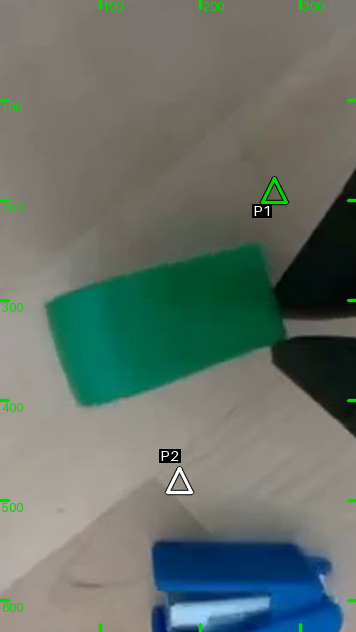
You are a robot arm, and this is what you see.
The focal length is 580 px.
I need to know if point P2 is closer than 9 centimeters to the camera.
no
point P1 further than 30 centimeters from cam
no
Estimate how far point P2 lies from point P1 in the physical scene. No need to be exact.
approx. 6 centimeters
